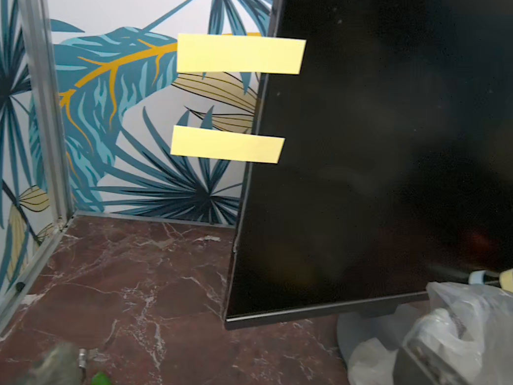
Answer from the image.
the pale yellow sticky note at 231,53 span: 7.4 centimeters.
